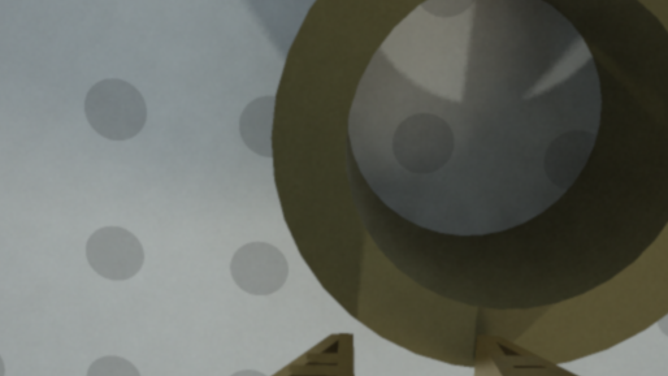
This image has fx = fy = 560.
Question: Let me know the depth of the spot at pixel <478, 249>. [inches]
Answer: About 6.5 in

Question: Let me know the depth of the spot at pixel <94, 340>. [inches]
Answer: About 7.5 in

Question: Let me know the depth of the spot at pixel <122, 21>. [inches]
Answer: About 6.4 in

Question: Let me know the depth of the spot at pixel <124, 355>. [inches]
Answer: About 7.6 in

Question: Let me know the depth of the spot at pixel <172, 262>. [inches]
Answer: About 7.2 in

